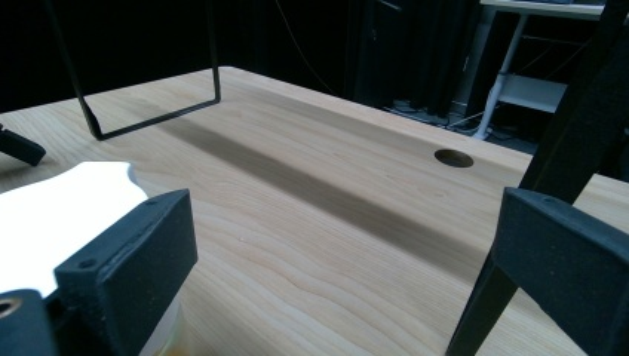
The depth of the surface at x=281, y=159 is 298 mm.
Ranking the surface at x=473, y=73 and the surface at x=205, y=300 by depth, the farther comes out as the surface at x=473, y=73.
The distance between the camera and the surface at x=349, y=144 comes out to 337 mm.
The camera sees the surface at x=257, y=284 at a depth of 180 mm.
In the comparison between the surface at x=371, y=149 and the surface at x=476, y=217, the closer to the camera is the surface at x=476, y=217.
